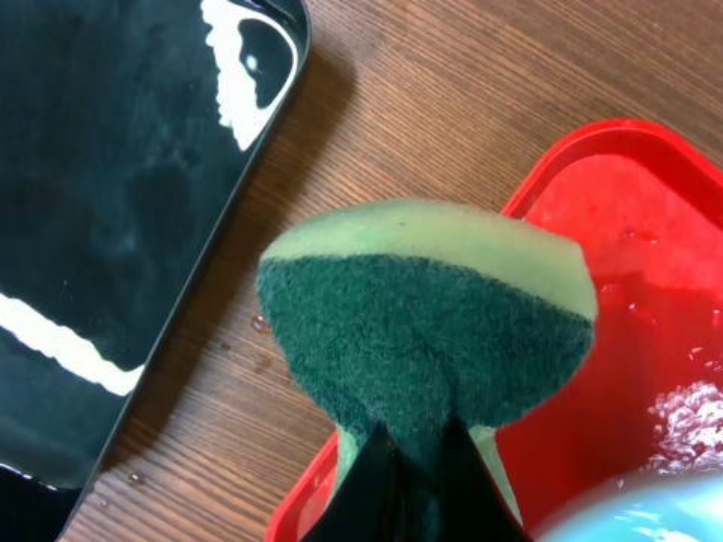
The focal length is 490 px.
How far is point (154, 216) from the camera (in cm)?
22.5
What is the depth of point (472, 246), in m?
0.088
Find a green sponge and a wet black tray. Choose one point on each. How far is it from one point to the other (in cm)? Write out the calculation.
Green sponge: at (430, 298), depth ≈ 8.4 cm
Wet black tray: at (112, 97), depth ≈ 21.6 cm
Gap in the image plane ≈ 16.2 cm
Depth gap = 21.6 − 8.4 = 13.2 cm
Distance = √(gap in the image plane² + depth gap²) = √(16.2² + 13.2²) = 20.9 cm
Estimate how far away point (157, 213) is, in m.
0.225
